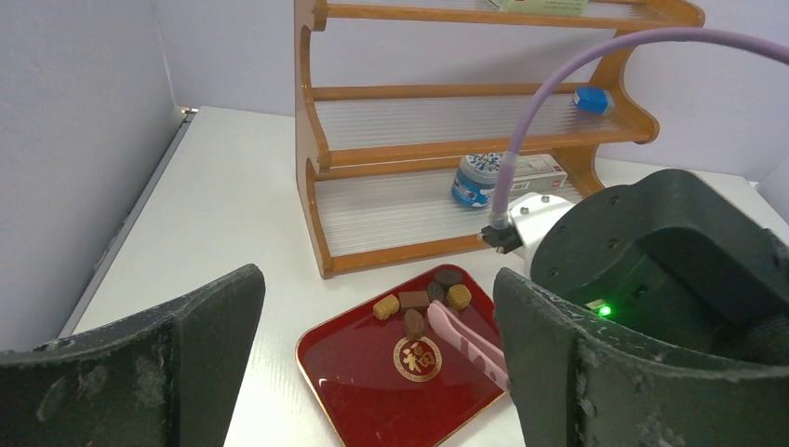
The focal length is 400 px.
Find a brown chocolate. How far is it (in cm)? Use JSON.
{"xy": [412, 318], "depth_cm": 47.4}
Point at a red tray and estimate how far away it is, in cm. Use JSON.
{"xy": [393, 405], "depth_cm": 41.4}
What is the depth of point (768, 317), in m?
0.134
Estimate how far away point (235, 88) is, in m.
0.685
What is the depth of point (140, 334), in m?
0.082
